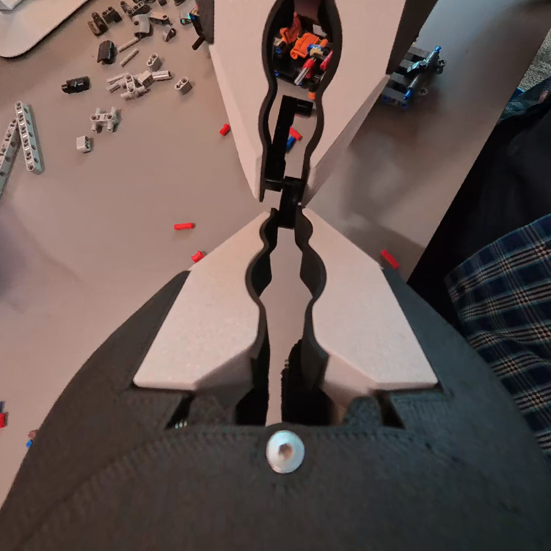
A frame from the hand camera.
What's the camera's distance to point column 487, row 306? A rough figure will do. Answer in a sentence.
The distance from the camera to point column 487, row 306 is 19 cm.
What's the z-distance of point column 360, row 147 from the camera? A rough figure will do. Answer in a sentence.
Along the camera's viewing axis, point column 360, row 147 is 23 cm out.
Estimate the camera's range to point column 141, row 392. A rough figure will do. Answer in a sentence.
From the viewpoint of this photo, point column 141, row 392 is 7 cm away.
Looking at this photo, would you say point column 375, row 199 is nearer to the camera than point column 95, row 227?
yes
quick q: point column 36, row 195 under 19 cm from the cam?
no
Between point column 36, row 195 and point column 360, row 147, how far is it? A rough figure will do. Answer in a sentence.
In the real scene, point column 360, row 147 and point column 36, row 195 are separated by 29 cm, point to point.
